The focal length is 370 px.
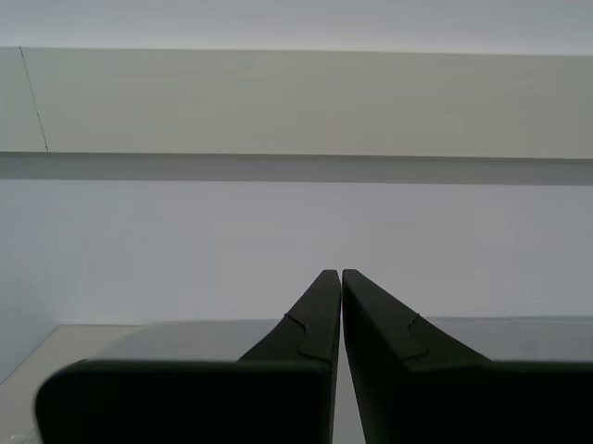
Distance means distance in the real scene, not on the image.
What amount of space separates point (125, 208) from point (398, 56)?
1.375 feet

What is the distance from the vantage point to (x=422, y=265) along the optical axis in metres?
0.58

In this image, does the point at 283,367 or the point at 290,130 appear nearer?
the point at 283,367

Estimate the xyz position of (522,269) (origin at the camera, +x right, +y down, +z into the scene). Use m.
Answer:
(0.353, 0.072, 0.585)

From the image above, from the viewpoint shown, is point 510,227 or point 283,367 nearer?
point 283,367

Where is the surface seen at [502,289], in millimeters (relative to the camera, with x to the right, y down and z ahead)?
(328, 105, 597)

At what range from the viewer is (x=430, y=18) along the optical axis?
1.391 feet

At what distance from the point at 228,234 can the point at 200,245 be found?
0.05 m

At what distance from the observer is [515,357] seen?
0.52 m

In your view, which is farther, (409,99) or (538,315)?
(538,315)

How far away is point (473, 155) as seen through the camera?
450 mm

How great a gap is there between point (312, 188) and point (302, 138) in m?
0.11

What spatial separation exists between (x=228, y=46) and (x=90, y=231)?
33.6 centimetres

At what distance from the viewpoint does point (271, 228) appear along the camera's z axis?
547 mm

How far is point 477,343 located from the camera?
0.55 meters

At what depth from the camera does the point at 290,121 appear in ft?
1.40

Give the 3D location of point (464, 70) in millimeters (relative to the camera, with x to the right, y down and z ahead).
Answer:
(183, -176, 412)

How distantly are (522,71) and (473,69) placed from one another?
2.22 inches

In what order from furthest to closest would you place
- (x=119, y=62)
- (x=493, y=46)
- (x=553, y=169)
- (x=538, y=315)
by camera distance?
1. (x=538, y=315)
2. (x=553, y=169)
3. (x=493, y=46)
4. (x=119, y=62)

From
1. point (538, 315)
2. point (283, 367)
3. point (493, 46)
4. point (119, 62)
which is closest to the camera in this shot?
point (283, 367)

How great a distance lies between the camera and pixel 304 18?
42.1 cm

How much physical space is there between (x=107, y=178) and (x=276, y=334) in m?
0.53

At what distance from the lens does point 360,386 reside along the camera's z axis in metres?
0.08
